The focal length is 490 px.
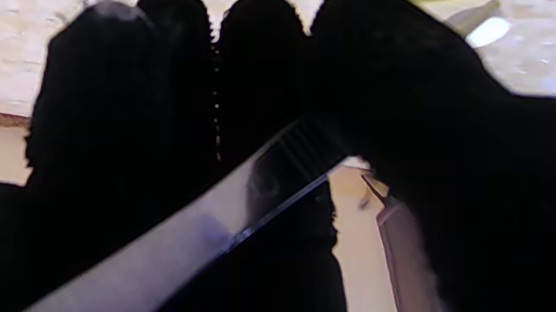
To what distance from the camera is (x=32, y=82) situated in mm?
286

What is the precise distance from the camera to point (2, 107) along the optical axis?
33.6 cm

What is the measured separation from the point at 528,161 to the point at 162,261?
0.05 m

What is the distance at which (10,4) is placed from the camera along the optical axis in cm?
18.0

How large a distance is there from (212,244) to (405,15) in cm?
4.7

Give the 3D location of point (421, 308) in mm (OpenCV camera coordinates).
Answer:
(164, 179, 657)

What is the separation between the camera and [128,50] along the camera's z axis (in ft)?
0.24

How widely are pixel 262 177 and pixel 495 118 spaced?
36 mm

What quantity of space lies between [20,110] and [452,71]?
34.6 cm

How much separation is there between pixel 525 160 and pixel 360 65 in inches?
1.00

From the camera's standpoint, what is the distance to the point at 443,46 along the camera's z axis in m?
0.08

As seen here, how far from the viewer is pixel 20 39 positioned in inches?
8.50

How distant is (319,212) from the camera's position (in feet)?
0.31

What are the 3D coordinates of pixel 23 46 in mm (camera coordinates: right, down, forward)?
(-128, -54, 224)

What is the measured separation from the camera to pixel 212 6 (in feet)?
0.63

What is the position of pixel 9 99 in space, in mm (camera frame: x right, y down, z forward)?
(-189, -38, 315)

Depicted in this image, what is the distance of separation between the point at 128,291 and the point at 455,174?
0.147ft

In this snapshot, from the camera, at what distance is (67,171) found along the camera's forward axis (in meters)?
0.07
